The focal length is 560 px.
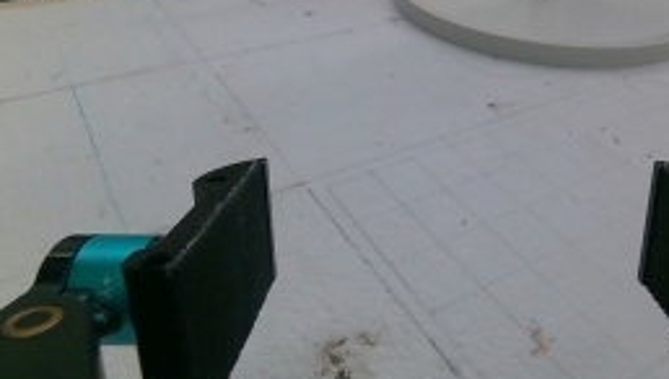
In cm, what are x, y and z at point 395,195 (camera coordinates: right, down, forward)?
(2.4, 0.2, 21.2)

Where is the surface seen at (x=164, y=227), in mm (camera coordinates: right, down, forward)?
(-58, 13, 203)

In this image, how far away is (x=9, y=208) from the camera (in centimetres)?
21.4

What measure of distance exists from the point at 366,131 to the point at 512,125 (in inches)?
2.62

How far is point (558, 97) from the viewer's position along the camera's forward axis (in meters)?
0.268

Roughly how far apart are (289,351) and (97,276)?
85 mm

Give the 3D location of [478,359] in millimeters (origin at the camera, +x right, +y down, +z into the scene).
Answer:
(40, 47, 153)

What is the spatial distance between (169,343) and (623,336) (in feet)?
0.444

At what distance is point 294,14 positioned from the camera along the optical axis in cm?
36.0

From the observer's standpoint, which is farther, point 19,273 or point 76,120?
point 76,120

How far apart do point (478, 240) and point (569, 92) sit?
12.8 cm

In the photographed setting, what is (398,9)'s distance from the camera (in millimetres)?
368

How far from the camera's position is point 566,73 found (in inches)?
11.38

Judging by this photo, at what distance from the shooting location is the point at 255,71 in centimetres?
29.6

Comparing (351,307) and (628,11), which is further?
(628,11)

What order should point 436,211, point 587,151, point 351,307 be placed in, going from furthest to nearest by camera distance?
point 587,151 > point 436,211 > point 351,307

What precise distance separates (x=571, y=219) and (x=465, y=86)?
0.105 metres

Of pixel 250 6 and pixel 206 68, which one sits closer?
pixel 206 68

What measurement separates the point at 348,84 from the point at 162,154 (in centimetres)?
9.8

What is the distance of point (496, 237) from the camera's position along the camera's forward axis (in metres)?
0.191

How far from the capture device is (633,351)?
15.2 centimetres

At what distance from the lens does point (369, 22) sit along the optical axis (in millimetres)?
349

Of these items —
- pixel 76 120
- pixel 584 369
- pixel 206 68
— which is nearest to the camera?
pixel 584 369
